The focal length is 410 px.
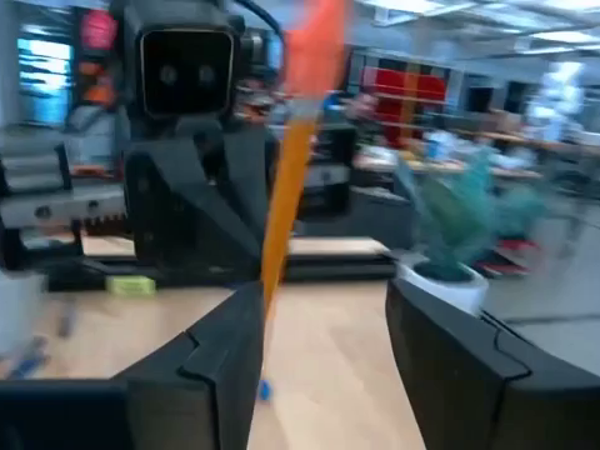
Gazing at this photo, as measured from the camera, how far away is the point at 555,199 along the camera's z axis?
3.734 meters

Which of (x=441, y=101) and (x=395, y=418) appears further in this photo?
(x=441, y=101)

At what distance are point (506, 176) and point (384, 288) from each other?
264.2cm

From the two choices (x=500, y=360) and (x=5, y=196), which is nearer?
(x=500, y=360)

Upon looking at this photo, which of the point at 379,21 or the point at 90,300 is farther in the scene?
the point at 379,21

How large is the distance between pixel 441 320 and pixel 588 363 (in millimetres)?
2507

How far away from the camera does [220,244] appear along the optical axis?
0.484 ft

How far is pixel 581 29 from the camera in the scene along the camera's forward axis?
4.395 meters

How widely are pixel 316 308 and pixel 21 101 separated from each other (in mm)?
4802

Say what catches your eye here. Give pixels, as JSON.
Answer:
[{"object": "pencil", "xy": [286, 175]}]

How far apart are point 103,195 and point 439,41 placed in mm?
5020

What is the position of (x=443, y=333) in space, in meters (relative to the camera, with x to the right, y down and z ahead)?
(0.026, 0.020, 0.075)

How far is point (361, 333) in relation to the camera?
1.594 feet

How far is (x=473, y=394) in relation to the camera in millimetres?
66

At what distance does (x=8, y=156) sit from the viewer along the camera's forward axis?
17.0 centimetres

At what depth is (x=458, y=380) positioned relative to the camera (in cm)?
7.1

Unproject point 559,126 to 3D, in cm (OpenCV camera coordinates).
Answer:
(201.7, -76.4, 319.6)

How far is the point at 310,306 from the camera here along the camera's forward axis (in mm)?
529
